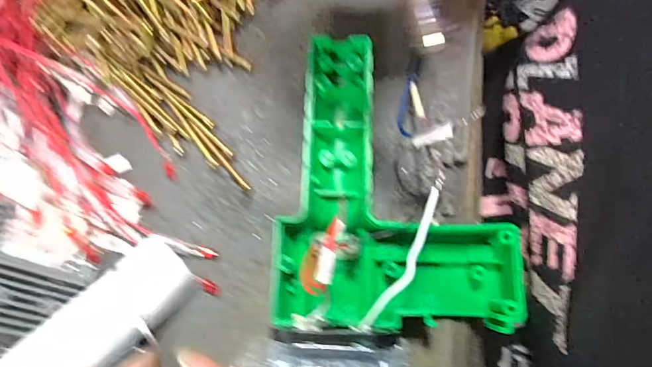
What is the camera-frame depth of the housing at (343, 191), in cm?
21.9
